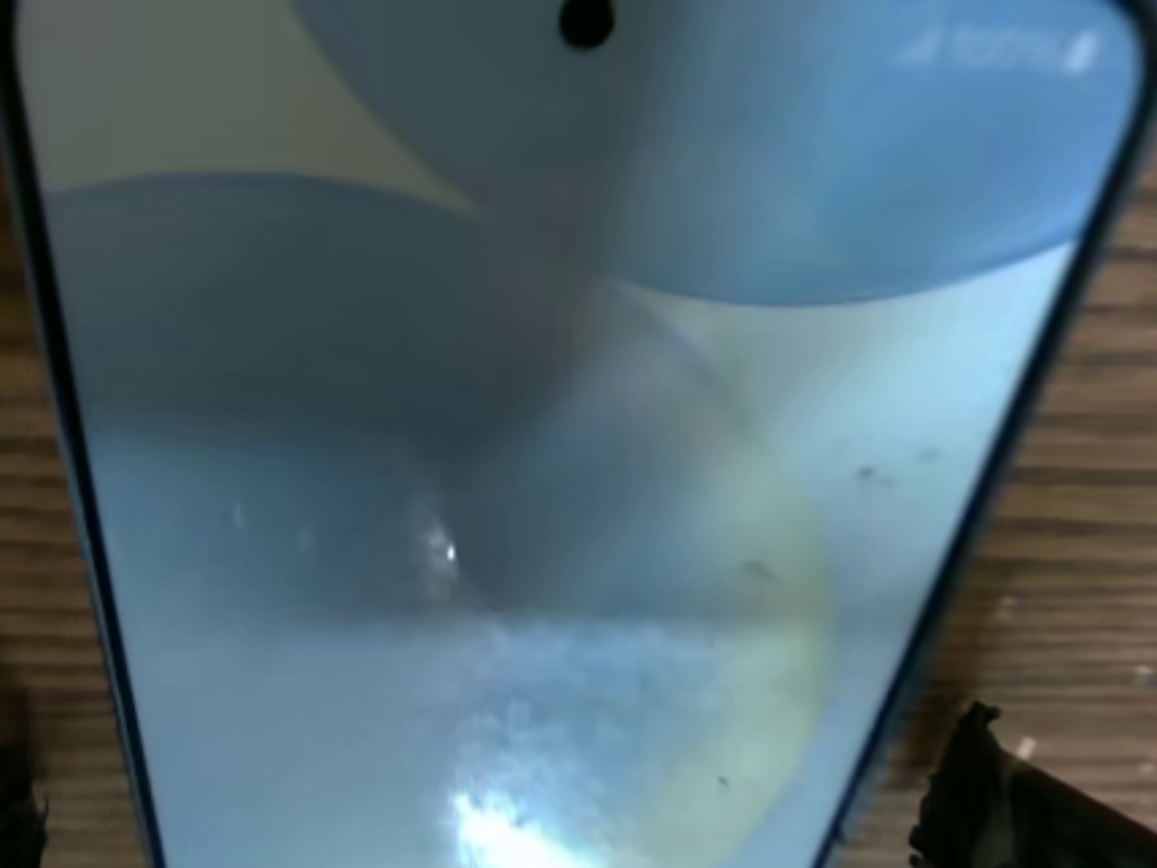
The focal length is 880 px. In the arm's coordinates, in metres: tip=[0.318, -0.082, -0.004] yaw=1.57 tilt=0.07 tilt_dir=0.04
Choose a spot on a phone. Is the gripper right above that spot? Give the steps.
Phone: at (554, 292)
Going straight down, the gripper lands at: (449, 785)
Gap right in the picture ≈ 0.008 m
Gap up in the picture ≈ 0.056 m
Picture right, in the arm's axes = (cos(yaw), sin(yaw)) = (cos(1.57), sin(1.57)) = (0.001, 1.000)
Picture up, in the arm's axes = (-sin(yaw), cos(yaw)) = (-1.000, 0.001)
Move = gap right × picture right + gap up × picture up = 0.008 × (0.001, 1.000) + 0.056 × (-1.000, 0.001) = (-0.056, 0.008) m
Goal = tip + move = (0.318, -0.082) + (-0.056, 0.008) = (0.262, -0.074) m
Distance to move = √((-0.056)² + 0.008²) = 0.057 m
Lined up (within 0.02 m)? 0.057 ≥ 0.02, so no
